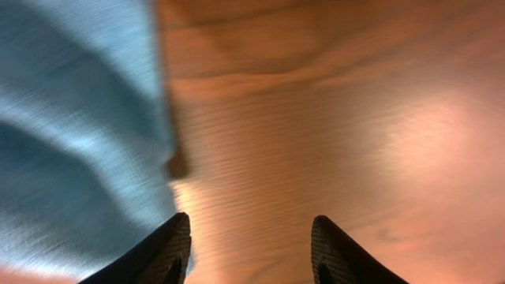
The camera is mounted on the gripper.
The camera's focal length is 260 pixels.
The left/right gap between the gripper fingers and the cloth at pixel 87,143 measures 10.2cm left.
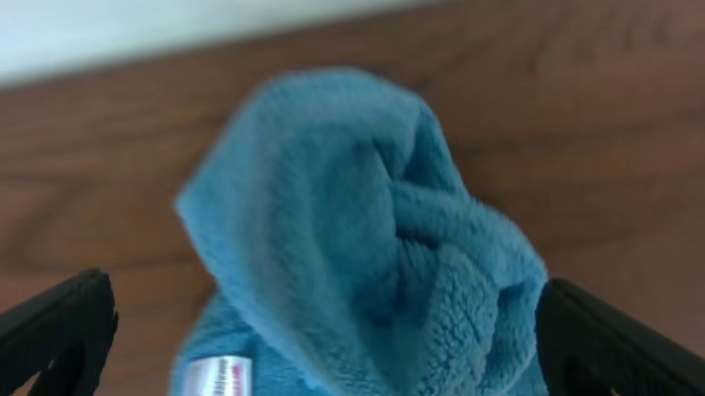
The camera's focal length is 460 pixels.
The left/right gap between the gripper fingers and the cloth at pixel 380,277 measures 2.1cm right.
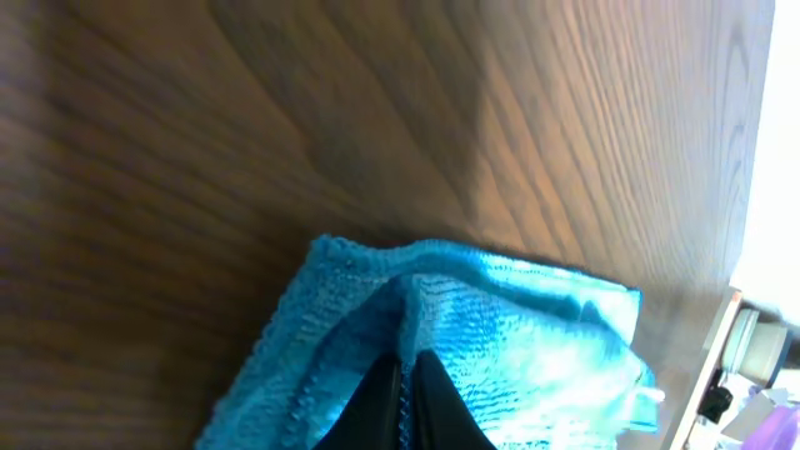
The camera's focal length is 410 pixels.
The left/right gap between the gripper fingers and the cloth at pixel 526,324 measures 4.4cm right.
